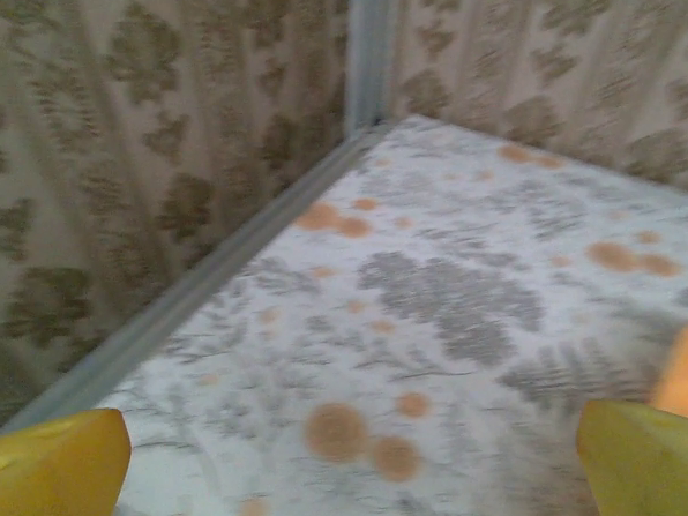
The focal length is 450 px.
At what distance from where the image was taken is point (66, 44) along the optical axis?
273mm

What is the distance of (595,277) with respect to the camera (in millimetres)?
391

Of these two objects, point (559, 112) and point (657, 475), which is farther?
point (559, 112)

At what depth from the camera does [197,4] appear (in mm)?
344

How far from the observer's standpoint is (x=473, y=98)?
56.7 cm

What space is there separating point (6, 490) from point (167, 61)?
1.120 feet

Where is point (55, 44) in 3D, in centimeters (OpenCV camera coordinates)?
(-17.3, -12.8, 26.8)

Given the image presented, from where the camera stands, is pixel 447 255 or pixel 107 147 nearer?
pixel 107 147

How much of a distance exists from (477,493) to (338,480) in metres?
0.081

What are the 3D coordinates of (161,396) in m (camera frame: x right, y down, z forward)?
(-0.123, 0.093, 0.298)

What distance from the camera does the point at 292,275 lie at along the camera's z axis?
0.382 m

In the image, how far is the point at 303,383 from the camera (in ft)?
1.013

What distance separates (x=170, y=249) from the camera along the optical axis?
1.373 feet

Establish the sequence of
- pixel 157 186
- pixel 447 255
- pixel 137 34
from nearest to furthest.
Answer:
pixel 137 34 < pixel 157 186 < pixel 447 255

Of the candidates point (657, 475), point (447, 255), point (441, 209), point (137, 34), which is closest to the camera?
point (657, 475)

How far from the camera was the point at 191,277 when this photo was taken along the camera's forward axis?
0.434m

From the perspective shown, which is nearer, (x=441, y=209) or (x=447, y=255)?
(x=447, y=255)

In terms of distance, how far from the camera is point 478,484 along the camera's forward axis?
264 mm

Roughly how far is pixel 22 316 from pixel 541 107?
556 mm

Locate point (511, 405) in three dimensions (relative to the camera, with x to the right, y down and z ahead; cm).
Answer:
(11.3, 10.0, 30.1)

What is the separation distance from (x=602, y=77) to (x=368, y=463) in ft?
1.526

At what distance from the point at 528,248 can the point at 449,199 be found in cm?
9.6

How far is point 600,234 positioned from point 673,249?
2.57 inches
